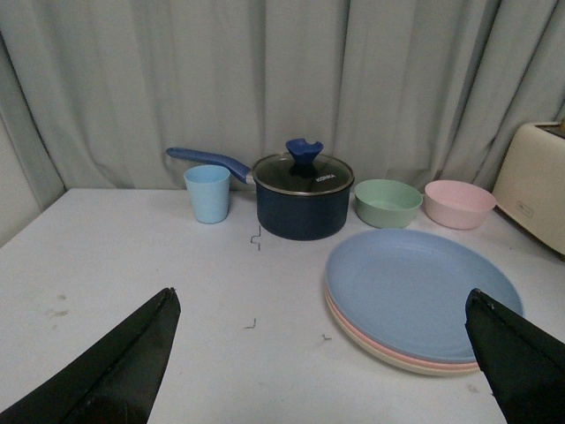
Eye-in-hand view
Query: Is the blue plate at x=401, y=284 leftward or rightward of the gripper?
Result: It's right for the blue plate at x=401, y=284.
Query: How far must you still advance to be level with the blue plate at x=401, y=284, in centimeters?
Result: Approximately 28.6 cm.
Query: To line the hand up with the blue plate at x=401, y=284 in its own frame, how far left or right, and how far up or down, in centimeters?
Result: It's 15.1 cm to the right and 24.5 cm down.
